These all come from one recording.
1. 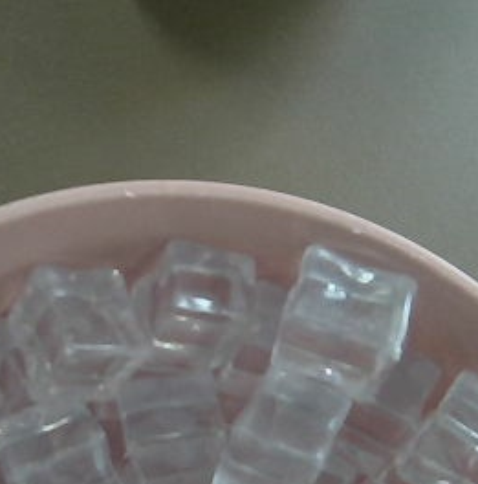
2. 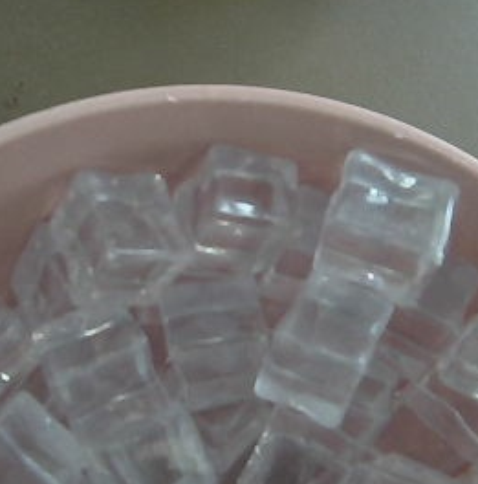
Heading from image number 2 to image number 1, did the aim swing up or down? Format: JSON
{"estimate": "up"}
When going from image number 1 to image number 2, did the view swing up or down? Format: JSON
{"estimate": "down"}
